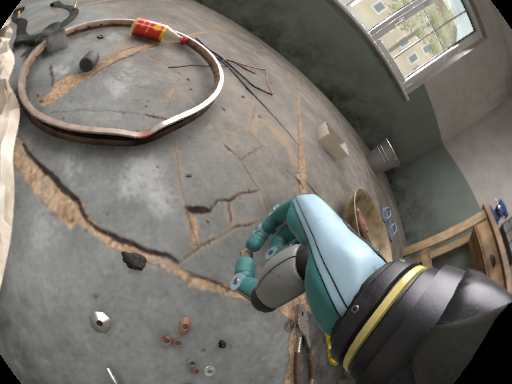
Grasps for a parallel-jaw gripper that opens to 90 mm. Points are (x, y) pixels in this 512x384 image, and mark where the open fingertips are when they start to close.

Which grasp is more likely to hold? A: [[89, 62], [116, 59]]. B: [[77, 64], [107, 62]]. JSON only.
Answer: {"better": "B", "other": "finger_hits_object"}

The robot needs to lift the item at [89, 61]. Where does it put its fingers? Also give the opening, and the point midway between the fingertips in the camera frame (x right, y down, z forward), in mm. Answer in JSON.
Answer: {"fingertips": [[75, 66], [103, 63]], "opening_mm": 67, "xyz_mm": [-350, -266, 198]}

